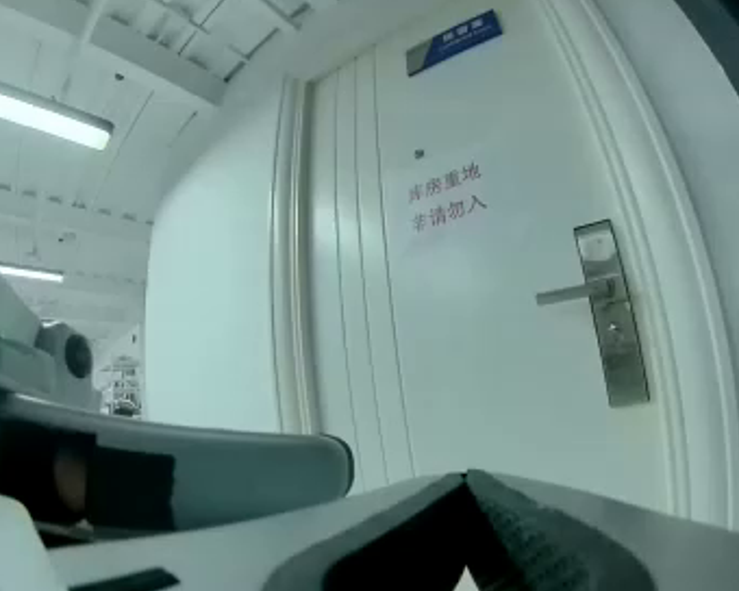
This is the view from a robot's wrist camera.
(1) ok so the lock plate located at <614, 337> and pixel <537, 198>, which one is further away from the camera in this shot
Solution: Pixel <537, 198>, it's more distant.
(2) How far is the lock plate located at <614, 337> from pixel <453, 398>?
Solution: Somewhere around 34.0 cm.
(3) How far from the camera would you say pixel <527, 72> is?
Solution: It's roughly 62.9 cm from the lens.
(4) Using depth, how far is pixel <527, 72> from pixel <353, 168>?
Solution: My estimate is 52.4 cm.
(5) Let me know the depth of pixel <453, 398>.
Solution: Around 63.7 cm.
